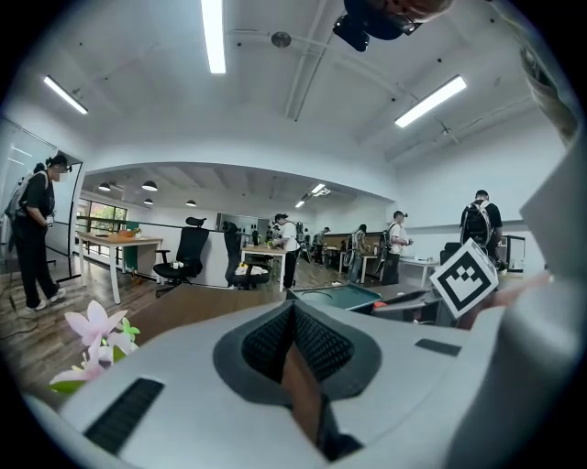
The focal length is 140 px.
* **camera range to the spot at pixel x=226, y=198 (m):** 4.862
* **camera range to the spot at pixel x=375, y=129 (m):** 2.139
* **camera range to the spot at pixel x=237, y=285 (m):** 1.638
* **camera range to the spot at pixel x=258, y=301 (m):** 0.454
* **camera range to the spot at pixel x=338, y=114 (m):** 2.140
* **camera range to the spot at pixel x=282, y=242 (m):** 2.695
